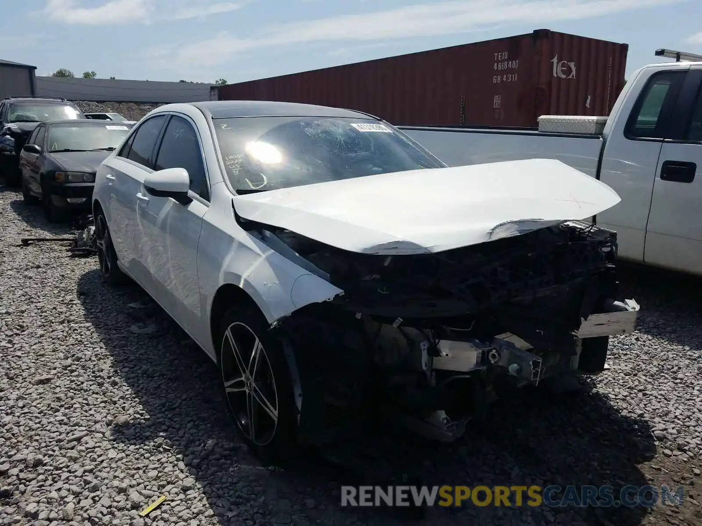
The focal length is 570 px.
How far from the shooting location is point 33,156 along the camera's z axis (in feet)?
31.4

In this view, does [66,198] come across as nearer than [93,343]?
No

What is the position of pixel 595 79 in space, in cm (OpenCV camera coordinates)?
(448, -336, 1052)

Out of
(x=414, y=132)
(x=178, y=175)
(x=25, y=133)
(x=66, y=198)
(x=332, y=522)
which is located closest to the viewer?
(x=332, y=522)

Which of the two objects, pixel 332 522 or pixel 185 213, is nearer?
pixel 332 522

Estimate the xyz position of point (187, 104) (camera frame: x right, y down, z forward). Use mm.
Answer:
(-1191, -1156, 4172)

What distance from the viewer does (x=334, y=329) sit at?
2477 mm

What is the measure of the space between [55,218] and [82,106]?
3085cm

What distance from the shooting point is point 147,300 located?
17.2ft

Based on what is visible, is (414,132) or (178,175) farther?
(414,132)

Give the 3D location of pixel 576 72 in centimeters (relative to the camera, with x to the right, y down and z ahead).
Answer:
(399, -337, 1013)

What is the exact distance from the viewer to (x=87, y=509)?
8.44ft

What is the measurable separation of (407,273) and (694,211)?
10.8 ft

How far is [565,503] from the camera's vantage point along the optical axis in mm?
2609

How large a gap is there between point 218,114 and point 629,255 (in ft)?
12.1

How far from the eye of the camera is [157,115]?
15.3 ft

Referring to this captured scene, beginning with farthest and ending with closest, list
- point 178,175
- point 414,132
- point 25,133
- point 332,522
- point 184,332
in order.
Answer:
1. point 25,133
2. point 414,132
3. point 184,332
4. point 178,175
5. point 332,522

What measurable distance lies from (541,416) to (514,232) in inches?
58.9

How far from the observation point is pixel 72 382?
12.3 ft

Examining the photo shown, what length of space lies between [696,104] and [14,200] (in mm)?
11655

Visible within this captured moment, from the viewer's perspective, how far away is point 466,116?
1135 centimetres

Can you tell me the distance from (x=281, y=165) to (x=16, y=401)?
7.11ft

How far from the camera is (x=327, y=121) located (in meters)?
4.02
